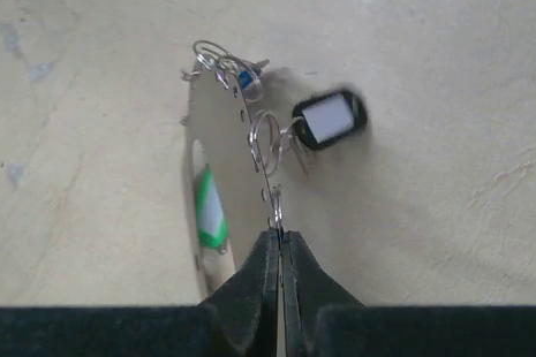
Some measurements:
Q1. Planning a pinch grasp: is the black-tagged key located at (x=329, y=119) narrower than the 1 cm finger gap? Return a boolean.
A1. False

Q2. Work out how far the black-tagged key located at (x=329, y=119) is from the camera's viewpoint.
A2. ~229 mm

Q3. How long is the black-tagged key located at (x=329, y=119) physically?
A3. ~36 mm

